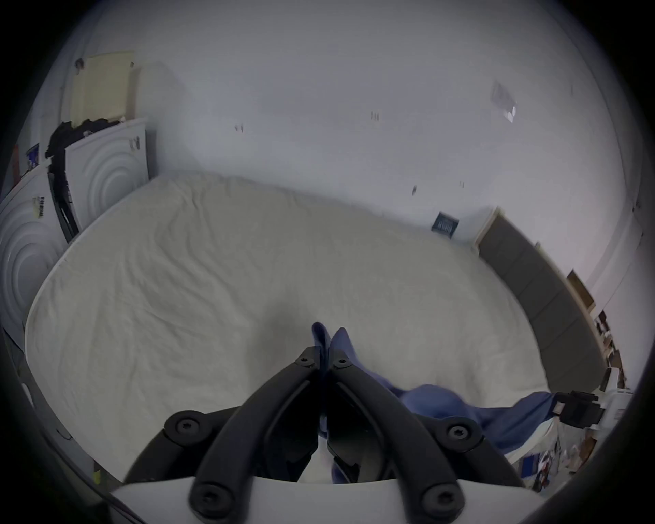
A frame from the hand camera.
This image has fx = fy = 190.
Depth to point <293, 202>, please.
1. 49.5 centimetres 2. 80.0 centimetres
2.

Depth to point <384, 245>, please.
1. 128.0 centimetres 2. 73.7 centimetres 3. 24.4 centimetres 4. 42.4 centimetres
2.

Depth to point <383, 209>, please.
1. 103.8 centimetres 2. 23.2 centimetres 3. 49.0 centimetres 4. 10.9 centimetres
1.

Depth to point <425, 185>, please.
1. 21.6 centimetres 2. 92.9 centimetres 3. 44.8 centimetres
2.

